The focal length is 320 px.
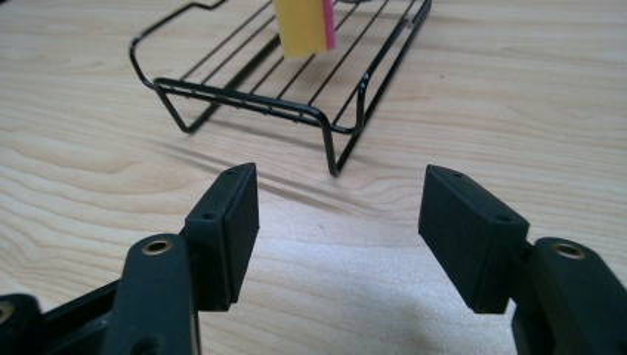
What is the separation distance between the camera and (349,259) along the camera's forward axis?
14.1 cm

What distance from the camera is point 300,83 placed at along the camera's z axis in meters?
0.23

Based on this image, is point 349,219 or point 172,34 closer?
point 349,219

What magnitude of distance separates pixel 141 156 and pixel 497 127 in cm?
21.6

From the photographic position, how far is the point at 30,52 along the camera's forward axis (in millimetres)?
351

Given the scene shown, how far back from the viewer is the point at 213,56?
10.95 inches

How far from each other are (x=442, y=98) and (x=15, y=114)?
34.1cm

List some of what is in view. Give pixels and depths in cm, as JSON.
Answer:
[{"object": "rack", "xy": [244, 101], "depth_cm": 15.1}, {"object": "sponge", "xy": [303, 25], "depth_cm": 17.2}]

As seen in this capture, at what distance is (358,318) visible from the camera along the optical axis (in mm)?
126

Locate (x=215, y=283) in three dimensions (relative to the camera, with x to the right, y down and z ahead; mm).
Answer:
(-22, 24, 73)

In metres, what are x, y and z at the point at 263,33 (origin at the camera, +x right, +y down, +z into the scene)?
(-0.044, -0.131, 0.291)

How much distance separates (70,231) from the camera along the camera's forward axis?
0.18 metres

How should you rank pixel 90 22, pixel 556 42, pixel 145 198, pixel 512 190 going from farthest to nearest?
pixel 90 22, pixel 556 42, pixel 145 198, pixel 512 190

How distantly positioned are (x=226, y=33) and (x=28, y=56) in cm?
22.8

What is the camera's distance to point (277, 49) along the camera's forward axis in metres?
0.27

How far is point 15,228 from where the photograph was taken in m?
0.19

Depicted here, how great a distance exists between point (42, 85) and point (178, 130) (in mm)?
186

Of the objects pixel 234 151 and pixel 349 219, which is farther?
pixel 234 151
